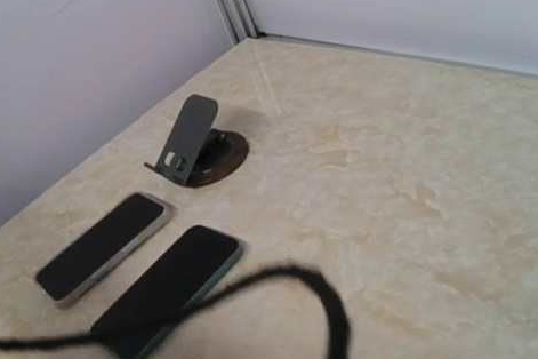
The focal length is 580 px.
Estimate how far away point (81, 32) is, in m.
0.77
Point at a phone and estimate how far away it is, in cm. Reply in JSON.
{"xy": [142, 214], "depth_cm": 60.3}
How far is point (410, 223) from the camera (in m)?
0.47
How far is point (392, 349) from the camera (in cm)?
39.2
